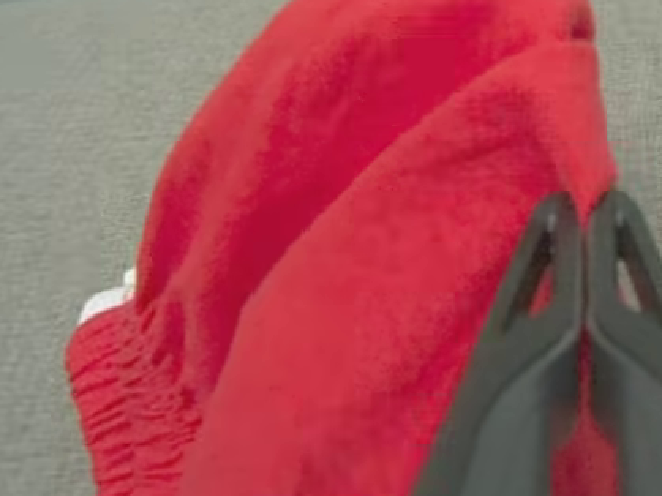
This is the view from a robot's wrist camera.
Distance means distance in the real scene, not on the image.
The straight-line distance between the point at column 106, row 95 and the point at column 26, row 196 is 4.5 cm.
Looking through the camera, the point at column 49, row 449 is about 22.5 cm away.
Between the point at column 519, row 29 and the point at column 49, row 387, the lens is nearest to the point at column 519, row 29.
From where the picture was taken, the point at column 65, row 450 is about 22.2 cm away.
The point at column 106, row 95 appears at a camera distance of 29.9 cm.
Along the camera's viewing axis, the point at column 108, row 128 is 28.7 cm out.
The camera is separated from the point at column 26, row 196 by 27.9 cm.
